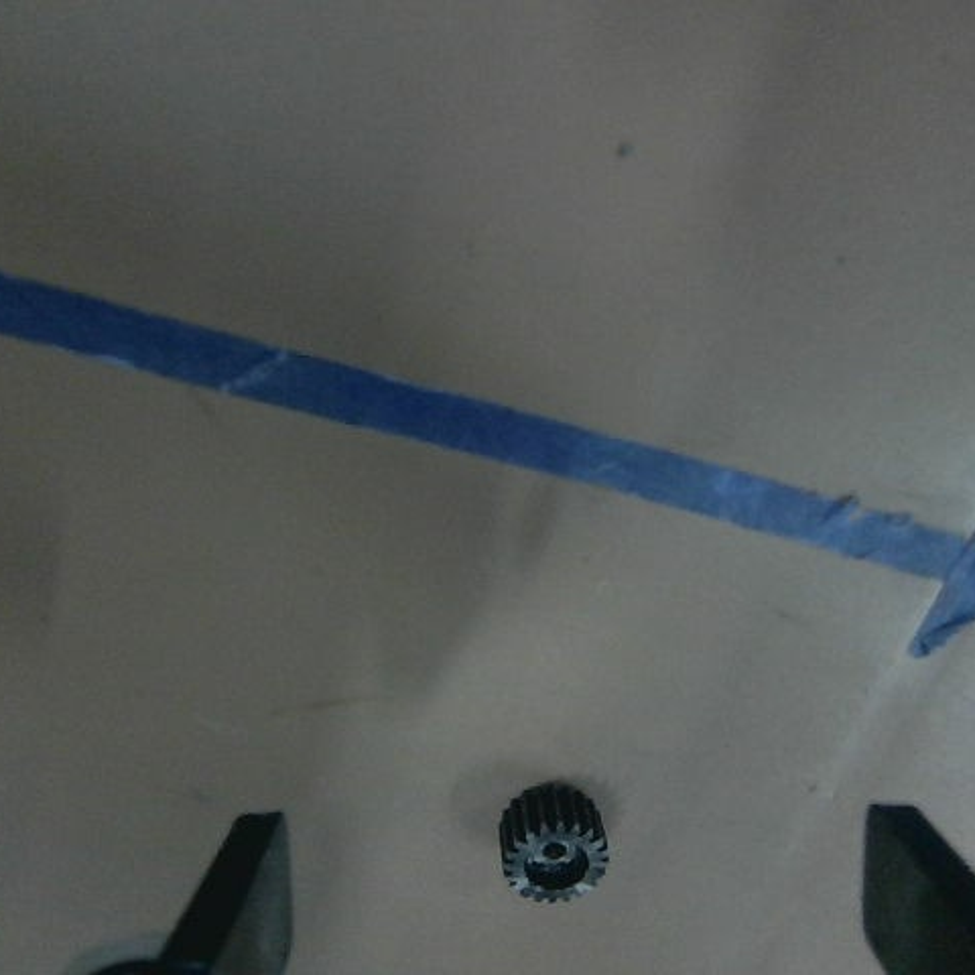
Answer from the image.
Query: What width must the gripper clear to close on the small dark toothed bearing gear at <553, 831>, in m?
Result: around 0.021 m
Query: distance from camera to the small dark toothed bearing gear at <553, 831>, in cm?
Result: around 18.7 cm
